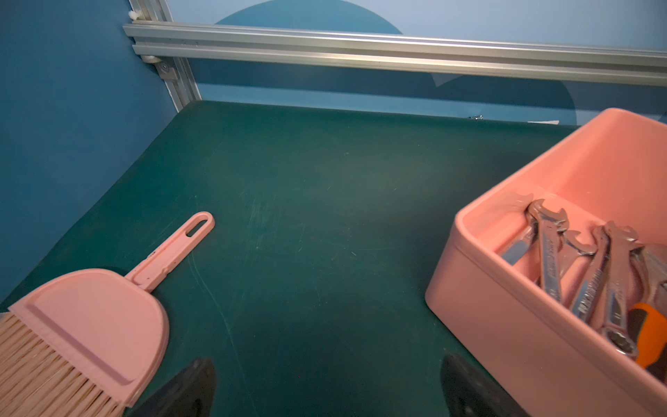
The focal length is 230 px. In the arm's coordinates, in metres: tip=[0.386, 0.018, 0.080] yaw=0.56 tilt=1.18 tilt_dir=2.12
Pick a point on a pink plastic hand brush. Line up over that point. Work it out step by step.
Pink plastic hand brush: pixel (90, 325)
Spot straight below the gripper: (329, 376)
Gap right in the image ≈ -0.162 m
Gap up in the image ≈ 0.025 m
Image right, in the arm's axes = (cos(yaw), sin(yaw)) = (cos(0.56), sin(0.56)) = (0.847, 0.531)
Image up, in the arm's axes = (-sin(yaw), cos(yaw)) = (-0.531, 0.847)
Move = gap right × image right + gap up × image up = -0.162 × (0.847, 0.531) + 0.025 × (-0.531, 0.847) = (-0.150, -0.065) m
Target = tip + move = (0.386, 0.018) + (-0.150, -0.065) = (0.236, -0.047) m
Distance to move = √((-0.150)² + (-0.065)²) = 0.163 m
Lined up before moving (within 0.02 m)? 0.163 ≥ 0.02, so no
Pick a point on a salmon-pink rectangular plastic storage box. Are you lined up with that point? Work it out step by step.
Salmon-pink rectangular plastic storage box: pixel (505, 325)
Spot straight below the gripper: (329, 376)
Gap right in the image ≈ 0.090 m
Gap up in the image ≈ 0.013 m
Image right, in the arm's axes = (cos(yaw), sin(yaw)) = (cos(0.56), sin(0.56)) = (0.847, 0.531)
Image up, in the arm's axes = (-sin(yaw), cos(yaw)) = (-0.531, 0.847)
Move = gap right × image right + gap up × image up = 0.090 × (0.847, 0.531) + 0.013 × (-0.531, 0.847) = (0.069, 0.059) m
Target = tip + move = (0.386, 0.018) + (0.069, 0.059) = (0.455, 0.077) m
Distance to move = √(0.069² + 0.059²) = 0.091 m
Lined up (within 0.02 m)? 0.091 ≥ 0.02, so no
